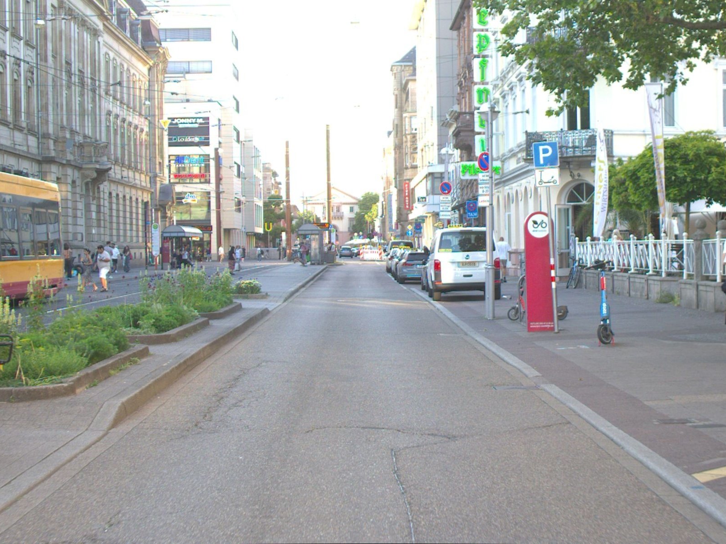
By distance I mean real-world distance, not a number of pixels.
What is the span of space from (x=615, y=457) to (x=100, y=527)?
4.38 meters

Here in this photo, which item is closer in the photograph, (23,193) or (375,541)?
(375,541)

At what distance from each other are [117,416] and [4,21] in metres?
63.1

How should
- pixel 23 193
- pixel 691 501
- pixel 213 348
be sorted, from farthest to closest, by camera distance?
pixel 23 193, pixel 213 348, pixel 691 501

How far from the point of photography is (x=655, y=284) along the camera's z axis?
38.0 meters

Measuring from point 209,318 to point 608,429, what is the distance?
1426 centimetres

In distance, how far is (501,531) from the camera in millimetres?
8565

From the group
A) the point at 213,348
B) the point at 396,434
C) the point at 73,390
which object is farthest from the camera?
the point at 213,348

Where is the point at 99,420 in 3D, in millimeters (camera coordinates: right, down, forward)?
(-2242, 1258, 13238)

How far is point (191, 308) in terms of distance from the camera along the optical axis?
85.1ft

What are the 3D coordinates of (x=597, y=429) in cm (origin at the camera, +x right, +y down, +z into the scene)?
(201, 135, 1335)

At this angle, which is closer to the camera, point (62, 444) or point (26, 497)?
point (26, 497)

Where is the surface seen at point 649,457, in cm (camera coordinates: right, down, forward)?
(211, 136, 1146)

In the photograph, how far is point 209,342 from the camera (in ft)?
74.5

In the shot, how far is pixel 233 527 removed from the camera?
8.67m

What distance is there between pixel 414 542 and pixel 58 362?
788cm

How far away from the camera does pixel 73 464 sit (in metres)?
11.3

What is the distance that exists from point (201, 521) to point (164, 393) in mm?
6793

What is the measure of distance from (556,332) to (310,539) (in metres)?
18.7

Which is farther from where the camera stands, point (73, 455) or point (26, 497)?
point (73, 455)

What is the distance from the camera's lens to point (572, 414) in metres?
14.5

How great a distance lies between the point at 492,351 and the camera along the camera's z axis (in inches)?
931

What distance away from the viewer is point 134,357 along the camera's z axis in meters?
18.3
